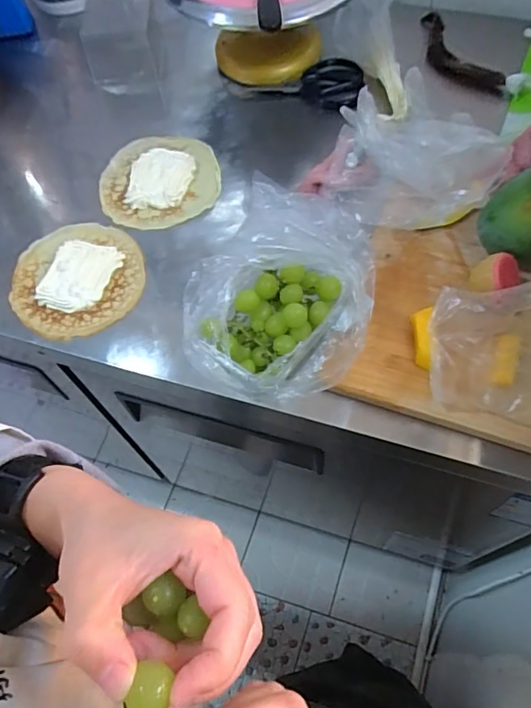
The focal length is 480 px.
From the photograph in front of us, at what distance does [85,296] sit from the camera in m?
0.645

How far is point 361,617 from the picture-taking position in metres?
1.080

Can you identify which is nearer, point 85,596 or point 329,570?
point 85,596

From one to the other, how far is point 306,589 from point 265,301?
2.889 feet

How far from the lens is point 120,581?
18.9cm

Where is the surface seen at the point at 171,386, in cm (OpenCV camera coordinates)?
(-11.5, 5.2, 60.3)

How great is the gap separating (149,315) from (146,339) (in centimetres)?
3.7

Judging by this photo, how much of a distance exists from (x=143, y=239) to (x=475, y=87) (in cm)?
55.6

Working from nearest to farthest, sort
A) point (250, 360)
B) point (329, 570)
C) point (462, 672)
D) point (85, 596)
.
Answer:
point (85, 596)
point (250, 360)
point (462, 672)
point (329, 570)

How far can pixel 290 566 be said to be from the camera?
1.174 m

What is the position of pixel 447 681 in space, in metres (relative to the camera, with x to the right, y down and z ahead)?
(0.387, 0.703, 0.891)

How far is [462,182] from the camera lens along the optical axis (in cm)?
63.1

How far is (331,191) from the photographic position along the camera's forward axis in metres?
0.689

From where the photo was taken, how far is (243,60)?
2.820ft

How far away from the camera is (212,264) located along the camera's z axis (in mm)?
558

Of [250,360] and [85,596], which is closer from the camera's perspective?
[85,596]

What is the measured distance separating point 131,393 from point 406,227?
0.423m

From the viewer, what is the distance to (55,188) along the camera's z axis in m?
1.020

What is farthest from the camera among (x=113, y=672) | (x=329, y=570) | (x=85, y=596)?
(x=329, y=570)

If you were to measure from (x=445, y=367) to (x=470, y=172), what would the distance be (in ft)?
0.920

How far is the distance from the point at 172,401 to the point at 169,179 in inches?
12.27

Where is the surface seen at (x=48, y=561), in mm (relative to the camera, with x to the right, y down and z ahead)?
(-124, 123, 262)

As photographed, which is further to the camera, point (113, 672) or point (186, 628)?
point (186, 628)
